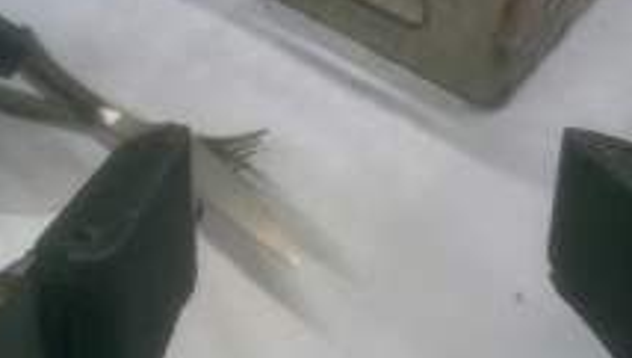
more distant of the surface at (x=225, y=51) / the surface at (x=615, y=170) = the surface at (x=225, y=51)
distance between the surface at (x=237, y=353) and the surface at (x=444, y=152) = 114mm
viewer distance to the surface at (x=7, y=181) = 292mm
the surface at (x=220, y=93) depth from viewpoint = 303mm
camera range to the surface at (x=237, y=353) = 233mm
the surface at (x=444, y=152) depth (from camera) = 266mm
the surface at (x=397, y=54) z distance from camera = 286mm
